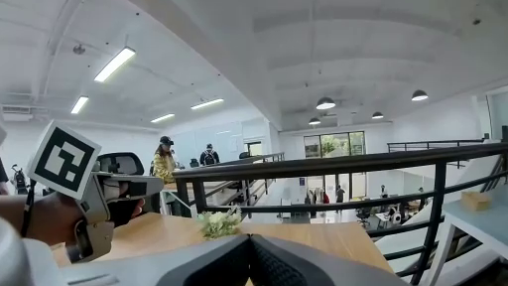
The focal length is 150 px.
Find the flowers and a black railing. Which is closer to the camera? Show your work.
Flowers: at (219, 223), depth ≈ 54.9 cm
Black railing: at (333, 169), depth ≈ 63.8 cm
Depths: 54.9 < 63.8
Closer: flowers
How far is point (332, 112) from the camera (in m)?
6.040
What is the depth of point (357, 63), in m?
3.518
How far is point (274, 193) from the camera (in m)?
3.819
